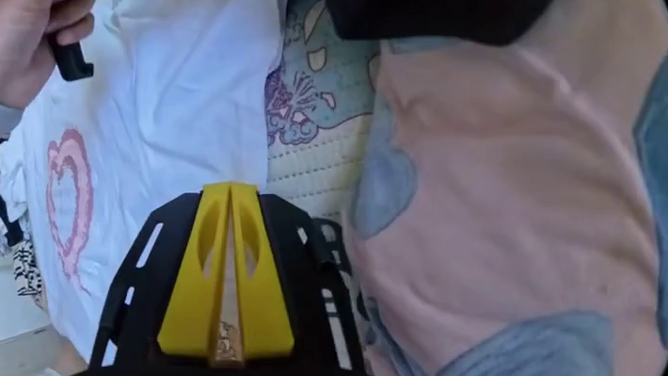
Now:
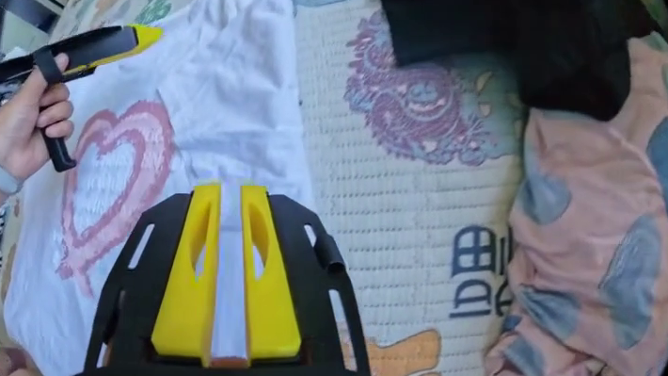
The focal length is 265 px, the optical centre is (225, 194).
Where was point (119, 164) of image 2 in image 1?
[68, 187]
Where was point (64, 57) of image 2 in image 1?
moved
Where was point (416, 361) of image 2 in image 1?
hidden
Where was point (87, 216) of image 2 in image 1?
[65, 232]
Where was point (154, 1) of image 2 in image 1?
hidden
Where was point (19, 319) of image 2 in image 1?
[59, 320]
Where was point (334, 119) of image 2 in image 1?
[168, 118]
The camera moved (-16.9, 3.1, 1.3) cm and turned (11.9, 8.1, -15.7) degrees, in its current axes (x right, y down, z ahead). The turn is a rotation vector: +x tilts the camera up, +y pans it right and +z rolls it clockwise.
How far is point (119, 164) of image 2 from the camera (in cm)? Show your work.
Match in image 1: (68, 187)
Lens distortion: too large to triangulate
Estimated depth ≈ 35.3 cm
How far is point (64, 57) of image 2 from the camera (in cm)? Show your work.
Match in image 1: it moved, so can't triangulate
Estimated depth ≈ 20.6 cm
